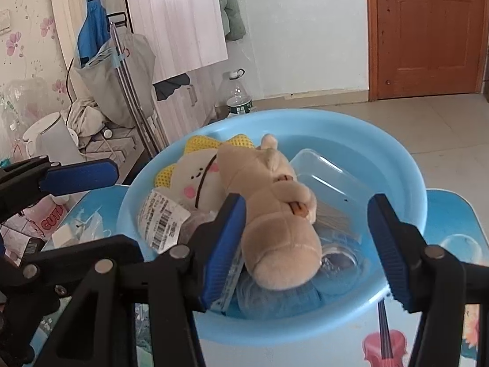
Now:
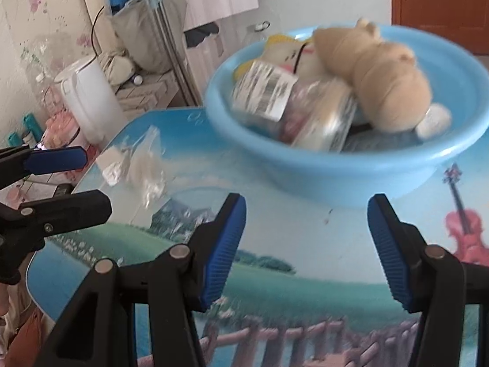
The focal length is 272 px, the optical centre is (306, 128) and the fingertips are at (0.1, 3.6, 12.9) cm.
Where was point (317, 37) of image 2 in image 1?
[220, 157]
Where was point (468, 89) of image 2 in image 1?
[398, 191]
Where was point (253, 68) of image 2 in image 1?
[152, 196]
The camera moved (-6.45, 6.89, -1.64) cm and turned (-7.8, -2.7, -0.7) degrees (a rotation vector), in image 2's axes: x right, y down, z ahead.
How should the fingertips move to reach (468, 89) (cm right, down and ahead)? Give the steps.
Match in image 1: (398, 191)
Lens distortion: too large to triangulate
Estimated depth ≈ 20.6 cm
Right of the camera ≈ 14.2 cm
Down from the camera ≈ -3.3 cm
From the fingertips = (right, down, depth) - fingertips = (14.2, -3.3, 20.6) - (0.1, 3.6, 12.9) = (14.1, -6.9, 7.7) cm
Would the fingertips close on that exact spot? no
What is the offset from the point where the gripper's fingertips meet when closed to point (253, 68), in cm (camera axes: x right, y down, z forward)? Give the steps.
Match in image 1: (152, 196)
Lens distortion: too large to triangulate
Estimated depth ≈ 19.6 cm
Right of the camera = (x - centre x) * depth / focal length = (253 - 306) * 19.6 / 272 = -3.8 cm
Down from the camera = (y - centre y) * depth / focal length = (68 - 128) * 19.6 / 272 = -4.3 cm
From the fingertips = (right, down, depth) - fingertips = (-3.8, -4.3, 19.6) - (0.1, 3.6, 12.9) = (-3.9, -7.9, 6.7) cm
Would the fingertips close on that exact spot? no
